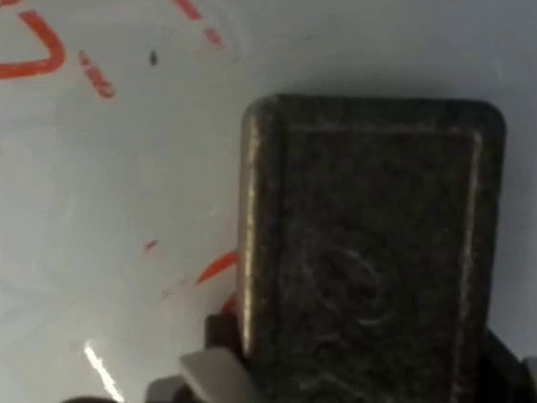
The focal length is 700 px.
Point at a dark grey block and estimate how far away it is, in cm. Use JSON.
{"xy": [372, 171], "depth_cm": 13.6}
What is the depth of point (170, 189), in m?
0.163
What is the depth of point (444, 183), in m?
0.136
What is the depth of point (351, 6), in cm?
15.6
